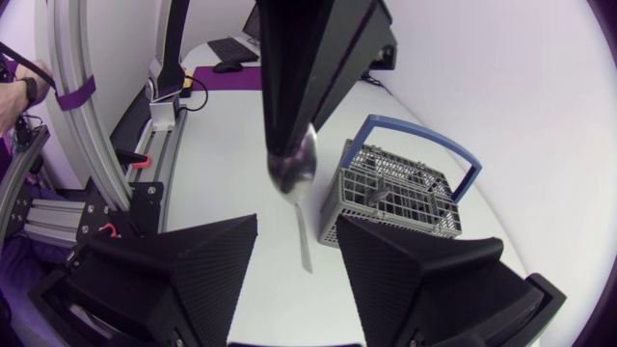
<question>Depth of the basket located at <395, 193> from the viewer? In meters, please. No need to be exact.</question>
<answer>Approximately 0.31m</answer>
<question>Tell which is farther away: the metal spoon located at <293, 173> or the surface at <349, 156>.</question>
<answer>The surface at <349, 156></answer>
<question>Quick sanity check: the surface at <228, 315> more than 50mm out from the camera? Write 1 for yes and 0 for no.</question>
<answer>1</answer>
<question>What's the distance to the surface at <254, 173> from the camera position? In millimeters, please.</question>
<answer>Approximately 435mm</answer>
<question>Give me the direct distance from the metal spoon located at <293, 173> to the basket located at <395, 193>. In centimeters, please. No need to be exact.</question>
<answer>Approximately 27cm</answer>
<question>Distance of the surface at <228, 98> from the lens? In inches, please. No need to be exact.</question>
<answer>Approximately 25in</answer>
